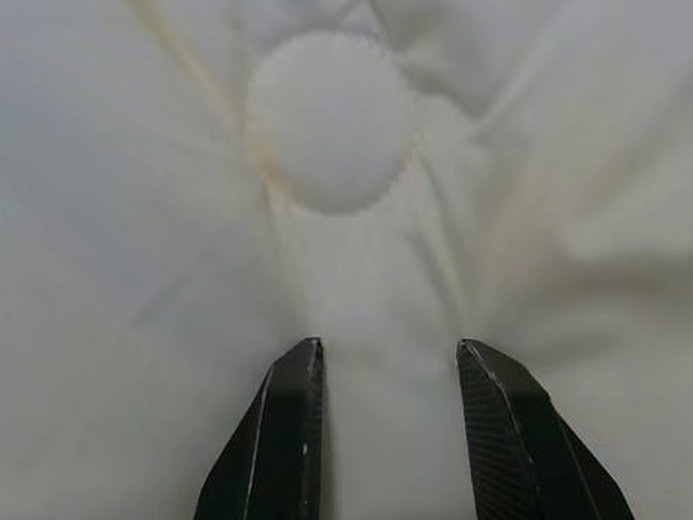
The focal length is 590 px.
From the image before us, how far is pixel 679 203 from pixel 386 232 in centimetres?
5.1

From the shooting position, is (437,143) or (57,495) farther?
(437,143)

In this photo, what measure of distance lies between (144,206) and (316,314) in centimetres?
3.4

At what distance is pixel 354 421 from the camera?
0.10m

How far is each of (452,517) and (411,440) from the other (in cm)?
1.4

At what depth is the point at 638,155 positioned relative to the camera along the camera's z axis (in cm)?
10.6

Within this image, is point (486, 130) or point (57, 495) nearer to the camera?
point (57, 495)

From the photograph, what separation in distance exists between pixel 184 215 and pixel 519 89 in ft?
0.20

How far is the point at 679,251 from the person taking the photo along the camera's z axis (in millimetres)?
102

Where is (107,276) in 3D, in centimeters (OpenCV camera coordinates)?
(-3.8, 0.3, 9.5)

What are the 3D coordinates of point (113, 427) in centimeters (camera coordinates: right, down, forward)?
(-3.6, 2.6, 9.1)

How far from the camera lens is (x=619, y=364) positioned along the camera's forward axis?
0.10 metres

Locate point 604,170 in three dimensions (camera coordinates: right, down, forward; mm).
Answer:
(45, -16, 106)

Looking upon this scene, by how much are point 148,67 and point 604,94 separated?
0.260 feet

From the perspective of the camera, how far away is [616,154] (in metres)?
0.11

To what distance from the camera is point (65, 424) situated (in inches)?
3.48

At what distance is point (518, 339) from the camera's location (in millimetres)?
104

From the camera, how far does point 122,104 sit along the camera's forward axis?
100mm

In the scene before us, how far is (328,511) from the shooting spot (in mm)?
95

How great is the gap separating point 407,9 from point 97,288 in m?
0.07
